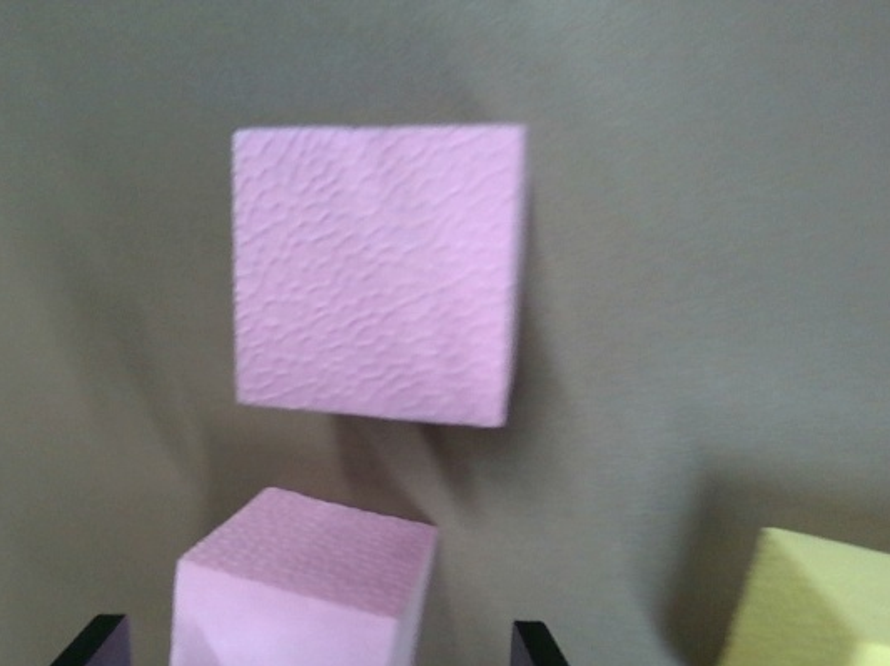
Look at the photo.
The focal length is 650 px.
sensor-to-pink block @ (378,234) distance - 13.2 centimetres
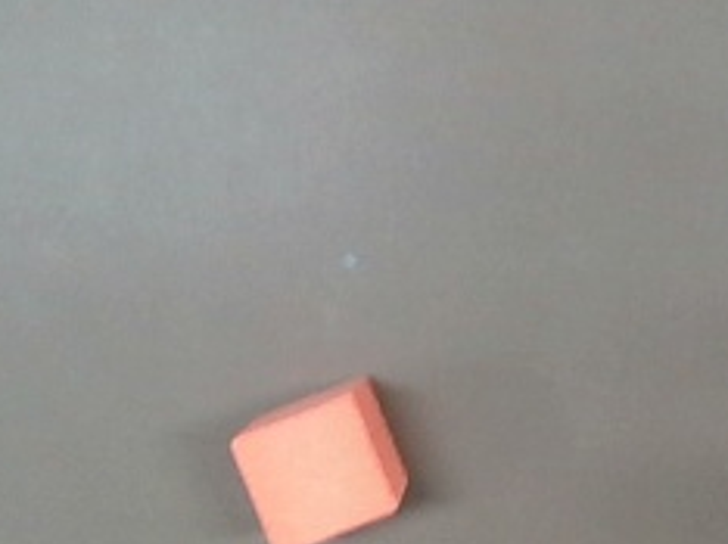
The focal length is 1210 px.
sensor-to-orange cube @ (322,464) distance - 56.7 centimetres
